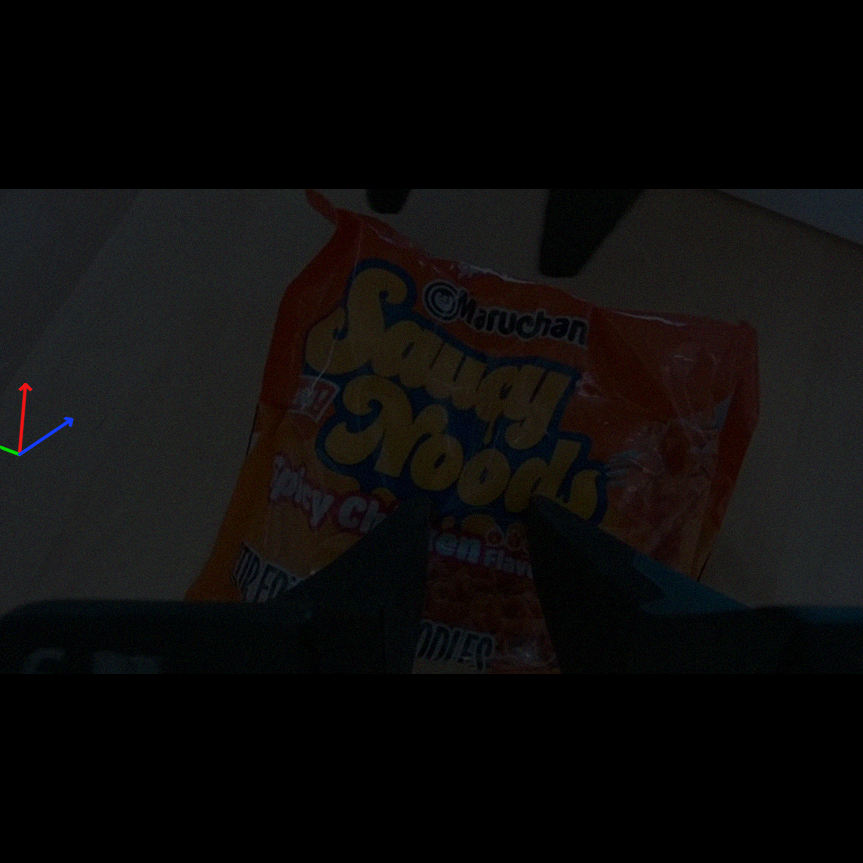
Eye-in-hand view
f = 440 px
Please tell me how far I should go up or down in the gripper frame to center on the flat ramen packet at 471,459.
1.5 cm up.
